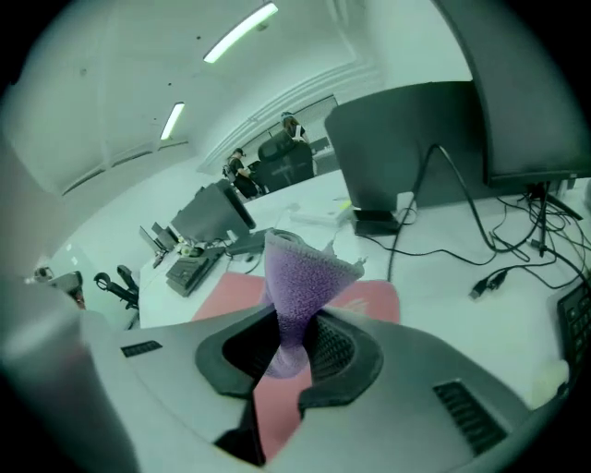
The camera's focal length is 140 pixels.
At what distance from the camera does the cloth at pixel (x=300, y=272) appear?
3.2 inches
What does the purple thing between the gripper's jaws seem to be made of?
Soft fabric
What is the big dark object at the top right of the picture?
It is a computer monitor.
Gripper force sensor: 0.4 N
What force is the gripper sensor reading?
0.4 N
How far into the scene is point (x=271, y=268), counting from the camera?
3.5 inches
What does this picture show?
A gripper holds a purple cloth over a white desk with monitors, cables and a pink mat, with people in the office behind.
